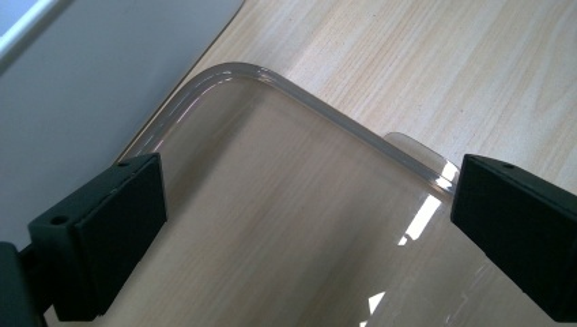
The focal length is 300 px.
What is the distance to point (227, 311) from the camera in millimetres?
128

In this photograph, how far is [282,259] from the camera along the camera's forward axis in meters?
0.133

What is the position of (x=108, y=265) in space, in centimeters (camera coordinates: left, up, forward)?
(4.0, -2.2, 6.5)

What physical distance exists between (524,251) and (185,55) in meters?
0.147

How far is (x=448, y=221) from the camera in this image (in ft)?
0.444

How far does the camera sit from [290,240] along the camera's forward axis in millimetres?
135

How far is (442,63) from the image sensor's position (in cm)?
15.6

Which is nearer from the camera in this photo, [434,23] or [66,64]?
[66,64]

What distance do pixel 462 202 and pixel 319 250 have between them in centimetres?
7.1

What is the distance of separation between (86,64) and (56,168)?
43mm

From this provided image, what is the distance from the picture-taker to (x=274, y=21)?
165 millimetres

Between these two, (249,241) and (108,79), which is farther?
(249,241)

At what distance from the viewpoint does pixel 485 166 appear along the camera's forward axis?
6.8cm

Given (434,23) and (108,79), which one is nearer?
(108,79)

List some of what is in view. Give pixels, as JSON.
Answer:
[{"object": "clear lid", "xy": [272, 205]}]

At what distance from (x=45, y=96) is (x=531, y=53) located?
0.219 metres

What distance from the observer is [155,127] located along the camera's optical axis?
148 mm

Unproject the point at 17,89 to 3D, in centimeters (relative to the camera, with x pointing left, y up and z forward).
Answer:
(7.5, 2.0, 8.1)
